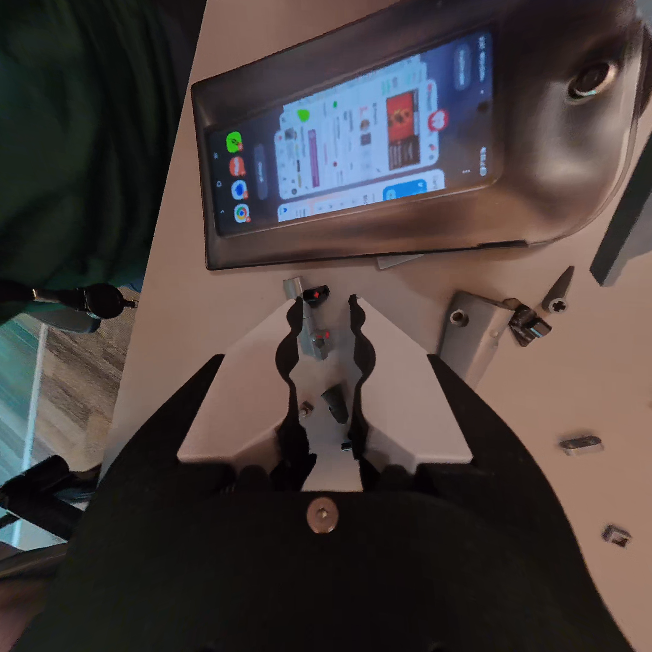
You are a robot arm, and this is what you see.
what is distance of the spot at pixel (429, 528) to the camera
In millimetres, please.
48 mm.
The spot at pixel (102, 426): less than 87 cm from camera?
No.
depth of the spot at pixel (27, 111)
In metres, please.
0.159 m.
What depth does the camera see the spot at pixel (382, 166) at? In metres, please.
0.132 m.
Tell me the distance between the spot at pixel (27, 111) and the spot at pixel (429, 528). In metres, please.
0.274 m.
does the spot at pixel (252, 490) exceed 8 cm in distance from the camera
No.
